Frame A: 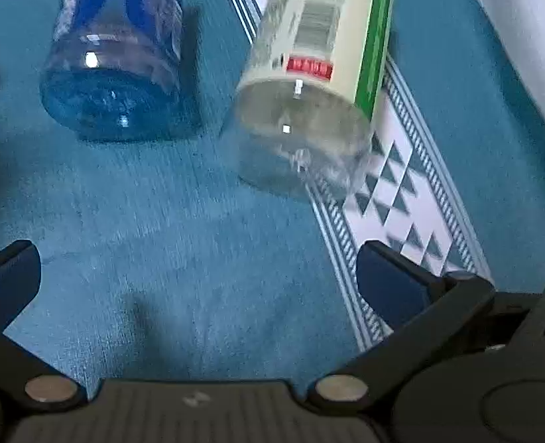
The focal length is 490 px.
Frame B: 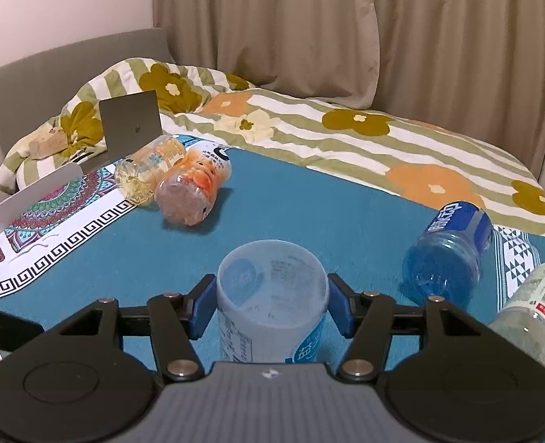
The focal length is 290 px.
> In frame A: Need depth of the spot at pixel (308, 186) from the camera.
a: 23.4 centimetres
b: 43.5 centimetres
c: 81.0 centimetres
a: 23.4 centimetres
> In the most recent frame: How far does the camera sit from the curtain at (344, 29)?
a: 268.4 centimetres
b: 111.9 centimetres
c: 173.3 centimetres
b: 111.9 centimetres
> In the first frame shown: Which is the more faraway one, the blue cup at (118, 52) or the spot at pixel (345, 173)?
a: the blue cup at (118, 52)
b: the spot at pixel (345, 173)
b: the spot at pixel (345, 173)
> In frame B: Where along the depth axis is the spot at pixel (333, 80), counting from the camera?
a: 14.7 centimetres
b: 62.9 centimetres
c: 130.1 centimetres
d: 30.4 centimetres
c: 130.1 centimetres
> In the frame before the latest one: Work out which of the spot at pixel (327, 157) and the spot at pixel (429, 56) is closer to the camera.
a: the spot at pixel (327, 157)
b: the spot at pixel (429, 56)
a: the spot at pixel (327, 157)
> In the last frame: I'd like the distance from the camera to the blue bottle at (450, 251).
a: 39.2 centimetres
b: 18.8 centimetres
b: 18.8 centimetres
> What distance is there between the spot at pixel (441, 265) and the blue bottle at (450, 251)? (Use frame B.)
1.4 centimetres
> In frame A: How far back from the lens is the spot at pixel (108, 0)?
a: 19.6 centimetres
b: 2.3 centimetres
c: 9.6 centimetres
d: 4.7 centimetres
a: 19.6 centimetres
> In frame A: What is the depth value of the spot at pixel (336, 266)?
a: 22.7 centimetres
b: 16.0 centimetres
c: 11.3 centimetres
a: 22.7 centimetres
